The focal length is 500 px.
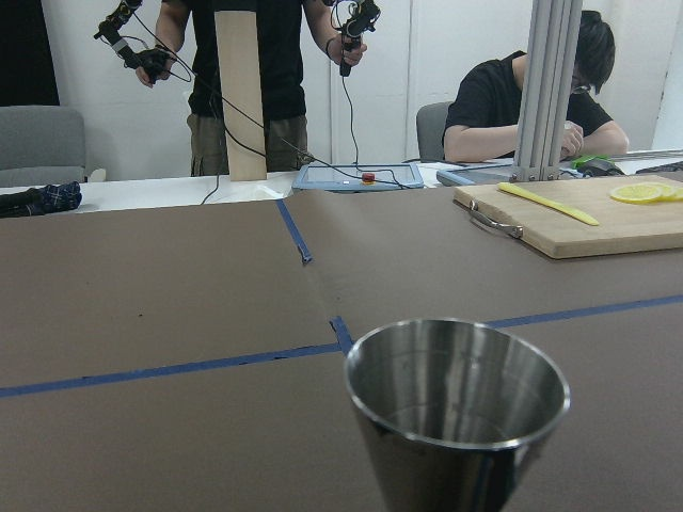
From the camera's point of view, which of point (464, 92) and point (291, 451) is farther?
point (464, 92)

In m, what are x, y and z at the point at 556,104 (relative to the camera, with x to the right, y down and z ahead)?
(0.312, -0.225, 0.721)

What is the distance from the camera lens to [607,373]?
30.7cm

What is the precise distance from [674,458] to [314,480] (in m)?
0.176

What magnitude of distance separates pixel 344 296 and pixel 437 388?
278 mm

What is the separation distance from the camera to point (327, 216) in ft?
2.060

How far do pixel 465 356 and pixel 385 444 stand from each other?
0.138ft

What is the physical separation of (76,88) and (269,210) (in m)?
2.089

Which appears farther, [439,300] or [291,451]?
[439,300]

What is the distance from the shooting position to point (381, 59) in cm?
254.0

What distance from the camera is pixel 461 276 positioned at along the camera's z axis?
17.62 inches

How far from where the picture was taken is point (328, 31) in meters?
1.431

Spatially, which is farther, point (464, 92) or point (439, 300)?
point (464, 92)

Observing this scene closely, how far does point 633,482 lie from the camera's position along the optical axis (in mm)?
227

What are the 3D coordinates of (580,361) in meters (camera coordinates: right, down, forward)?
(0.154, 0.066, 0.321)

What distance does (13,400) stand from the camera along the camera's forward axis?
0.288 metres

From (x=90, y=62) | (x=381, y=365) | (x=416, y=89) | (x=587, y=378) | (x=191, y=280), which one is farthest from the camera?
(x=416, y=89)

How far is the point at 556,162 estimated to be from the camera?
75.5 cm

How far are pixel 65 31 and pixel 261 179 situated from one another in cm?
154.8

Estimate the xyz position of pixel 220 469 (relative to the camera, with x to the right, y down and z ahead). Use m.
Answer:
(-0.058, 0.101, 0.238)

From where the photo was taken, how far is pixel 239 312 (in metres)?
0.388

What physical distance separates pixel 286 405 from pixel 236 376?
0.046 m

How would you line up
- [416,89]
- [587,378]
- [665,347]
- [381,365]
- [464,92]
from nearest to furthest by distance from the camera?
[381,365] → [587,378] → [665,347] → [464,92] → [416,89]
